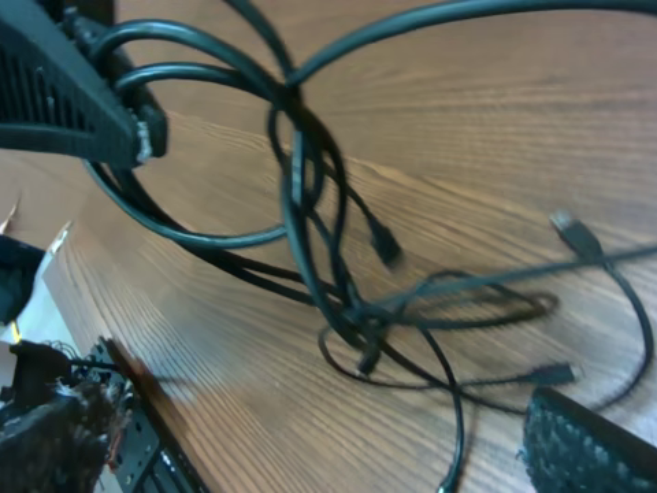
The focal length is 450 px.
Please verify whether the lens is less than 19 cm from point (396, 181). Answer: No.
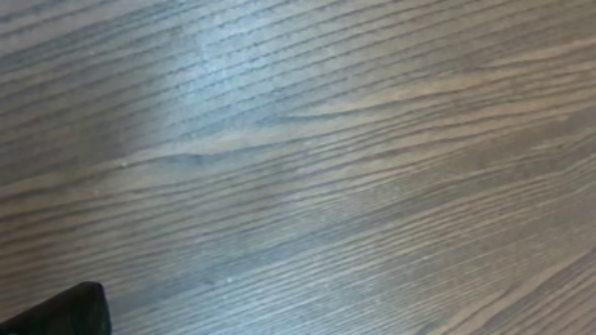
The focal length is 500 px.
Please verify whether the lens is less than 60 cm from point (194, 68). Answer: Yes.
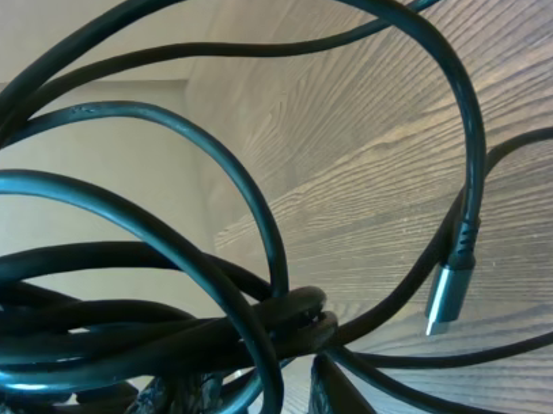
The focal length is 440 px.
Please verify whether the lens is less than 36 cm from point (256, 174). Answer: No.
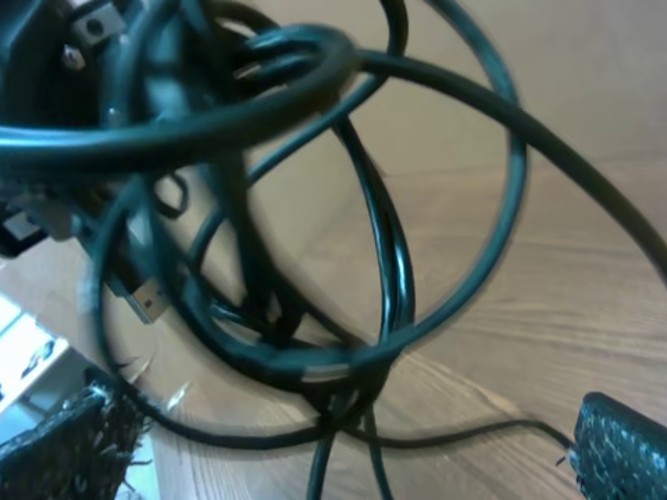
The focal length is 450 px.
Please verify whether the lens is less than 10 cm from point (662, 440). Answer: Yes.
